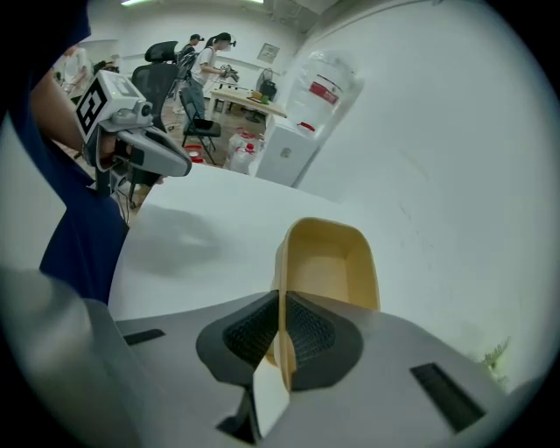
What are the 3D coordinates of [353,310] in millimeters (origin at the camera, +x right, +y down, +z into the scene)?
(46, 54, 70)

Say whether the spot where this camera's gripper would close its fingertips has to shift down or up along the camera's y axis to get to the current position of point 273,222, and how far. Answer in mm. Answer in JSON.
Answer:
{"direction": "up", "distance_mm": 61}

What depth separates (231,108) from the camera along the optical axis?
9.738 ft

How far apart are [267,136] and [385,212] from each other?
76.5 centimetres

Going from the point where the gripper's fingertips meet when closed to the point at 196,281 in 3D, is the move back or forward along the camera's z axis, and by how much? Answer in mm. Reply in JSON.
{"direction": "forward", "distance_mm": 76}

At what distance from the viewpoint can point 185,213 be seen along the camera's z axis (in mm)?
231

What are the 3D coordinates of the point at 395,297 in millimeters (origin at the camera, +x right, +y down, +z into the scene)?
(323, 206, 281)

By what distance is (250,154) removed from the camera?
107.1cm

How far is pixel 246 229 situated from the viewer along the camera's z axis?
0.28 meters

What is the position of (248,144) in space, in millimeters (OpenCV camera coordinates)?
(-302, -741, 1075)

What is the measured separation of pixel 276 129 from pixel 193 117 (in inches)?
55.61

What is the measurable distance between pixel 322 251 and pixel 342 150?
61.7 centimetres

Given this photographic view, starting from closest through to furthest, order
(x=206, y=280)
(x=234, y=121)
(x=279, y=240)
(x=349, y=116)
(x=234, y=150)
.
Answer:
(x=206, y=280) < (x=279, y=240) < (x=349, y=116) < (x=234, y=150) < (x=234, y=121)

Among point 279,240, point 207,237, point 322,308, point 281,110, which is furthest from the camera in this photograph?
point 281,110

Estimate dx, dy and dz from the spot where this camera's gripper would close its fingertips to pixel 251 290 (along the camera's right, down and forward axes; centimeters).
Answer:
(-4.6, 5.8, 10.7)

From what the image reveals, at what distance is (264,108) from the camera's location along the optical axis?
1362 mm

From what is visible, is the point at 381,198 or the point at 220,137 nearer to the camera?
the point at 381,198

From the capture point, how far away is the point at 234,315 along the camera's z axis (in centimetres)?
6.4

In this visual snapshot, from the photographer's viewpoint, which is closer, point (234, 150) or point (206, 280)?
point (206, 280)

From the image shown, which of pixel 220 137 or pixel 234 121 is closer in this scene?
pixel 220 137

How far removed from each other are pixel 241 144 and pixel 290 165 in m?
0.64

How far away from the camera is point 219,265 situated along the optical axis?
212 mm

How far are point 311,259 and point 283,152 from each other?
763mm

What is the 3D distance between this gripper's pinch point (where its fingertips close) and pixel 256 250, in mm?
159

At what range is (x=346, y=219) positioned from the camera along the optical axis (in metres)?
0.48

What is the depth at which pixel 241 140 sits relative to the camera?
3.711 ft

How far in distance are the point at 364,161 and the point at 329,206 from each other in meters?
0.24
